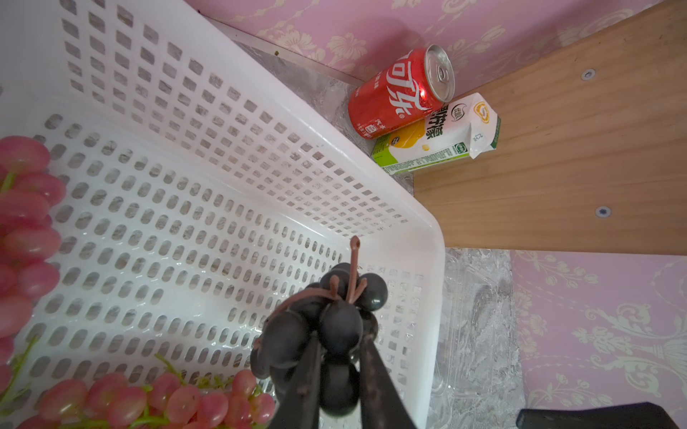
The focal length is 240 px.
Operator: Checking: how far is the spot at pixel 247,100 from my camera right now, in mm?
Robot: Looks like 135 millimetres.
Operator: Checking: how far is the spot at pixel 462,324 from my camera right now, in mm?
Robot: Looks like 457 millimetres.
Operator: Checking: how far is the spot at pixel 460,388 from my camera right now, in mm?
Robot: Looks like 435 millimetres.
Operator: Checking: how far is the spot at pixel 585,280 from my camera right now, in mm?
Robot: Looks like 584 millimetres.
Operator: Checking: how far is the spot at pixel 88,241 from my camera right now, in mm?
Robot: Looks like 157 millimetres.
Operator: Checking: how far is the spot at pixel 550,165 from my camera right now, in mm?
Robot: Looks like 259 millimetres.
